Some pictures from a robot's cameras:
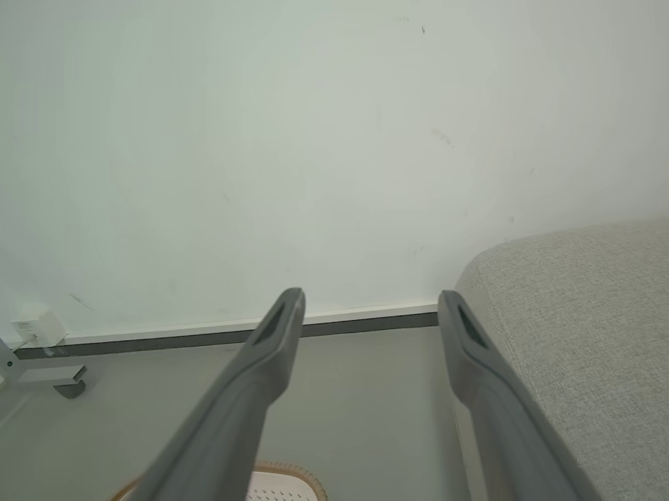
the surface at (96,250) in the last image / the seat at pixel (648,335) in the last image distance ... 975 millimeters
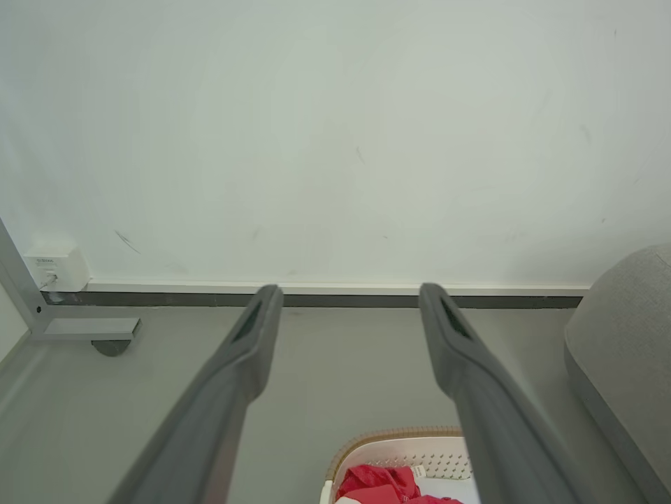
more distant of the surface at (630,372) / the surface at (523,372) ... The surface at (523,372)
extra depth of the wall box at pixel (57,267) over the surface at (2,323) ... 128 millimeters
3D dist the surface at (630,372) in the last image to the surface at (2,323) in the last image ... 1007 millimeters
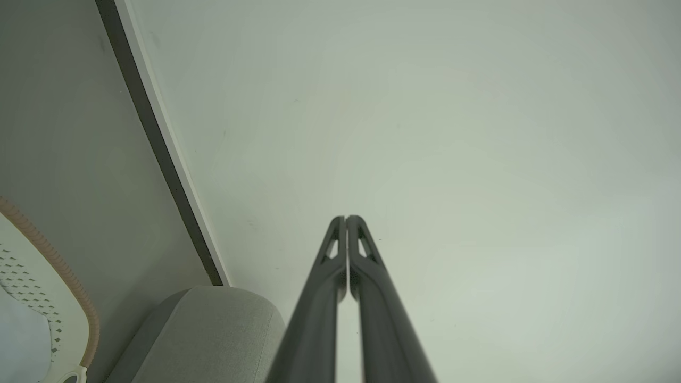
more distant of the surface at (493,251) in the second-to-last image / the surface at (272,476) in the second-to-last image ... The surface at (493,251) in the second-to-last image
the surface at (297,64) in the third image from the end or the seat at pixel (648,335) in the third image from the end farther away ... The surface at (297,64) in the third image from the end
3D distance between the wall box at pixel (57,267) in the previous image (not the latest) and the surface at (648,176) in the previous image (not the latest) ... 1234 millimeters
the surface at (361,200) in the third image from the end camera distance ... 672 millimeters
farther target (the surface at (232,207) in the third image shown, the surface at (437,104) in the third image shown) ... The surface at (232,207) in the third image shown
